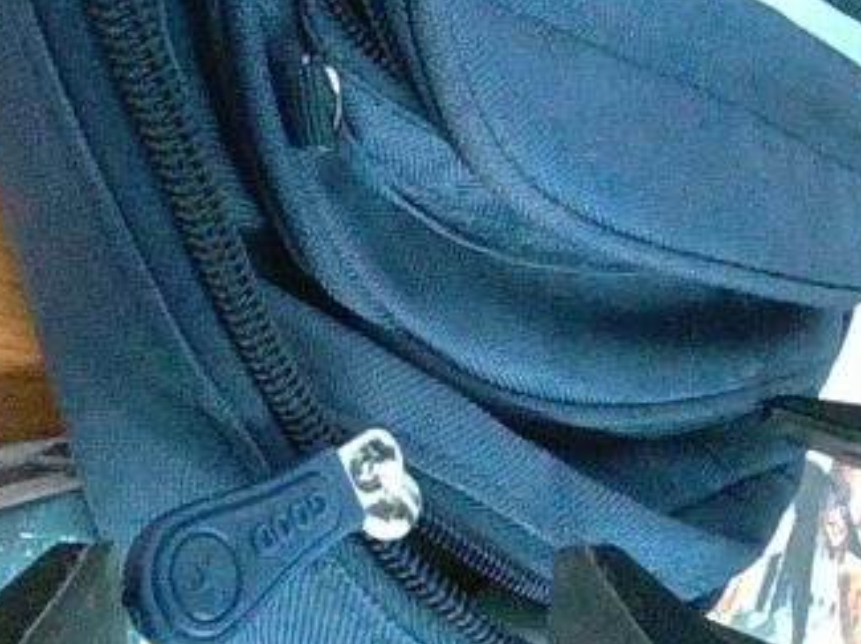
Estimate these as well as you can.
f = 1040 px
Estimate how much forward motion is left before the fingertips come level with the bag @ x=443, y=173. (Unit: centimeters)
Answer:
Estimated 5.6 centimeters.
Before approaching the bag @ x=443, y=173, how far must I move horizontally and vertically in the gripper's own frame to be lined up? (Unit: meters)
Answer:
You'd move 0.014 meters to the right and 0.021 meters up.
